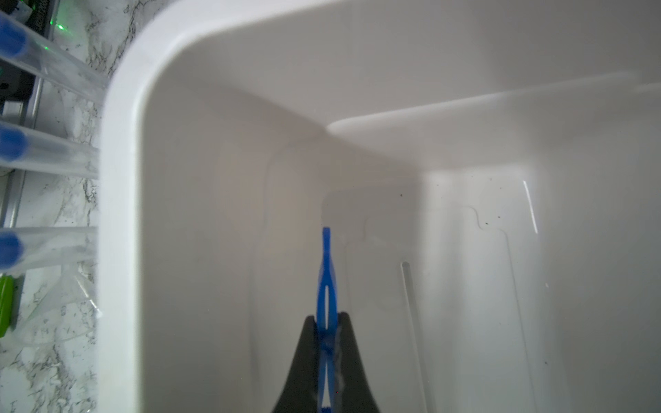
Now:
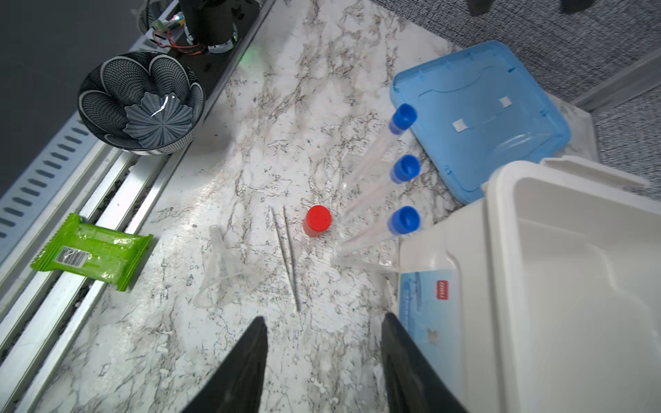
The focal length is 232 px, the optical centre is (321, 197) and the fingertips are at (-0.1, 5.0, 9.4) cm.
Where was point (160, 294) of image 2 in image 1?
[41, 330]
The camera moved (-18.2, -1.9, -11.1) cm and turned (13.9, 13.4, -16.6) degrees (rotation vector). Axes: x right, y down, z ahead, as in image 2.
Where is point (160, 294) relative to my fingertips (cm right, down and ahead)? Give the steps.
In image 1: (41, 330)
Lens distortion: small
Without the rotation = (41, 330) rotated by (-13.9, -13.4, 16.6) degrees = (-314, 347)
Parallax in x = -314 - 160 = -474 px
Pixels from centre = -314 - 321 = -635 px
Depth = (focal length * move right - pixels from centre * move ahead) / parallax = (232 * (-18.2) - (-635) * (-11.1)) / (-474) = (-4222.4 - 7048.5) / (-474) = -11270.9 / (-474) = 23.8 cm
Right of the camera ≈ -16.4 cm
Down from the camera ≈ 9.3 cm
Offset = (right, down, depth) - fingertips = (-16.4, 9.3, 23.8) - (-0.1, 5.0, 9.4) = (-16.3, 4.3, 14.4) cm
Would closing now pinch that exact spot? no
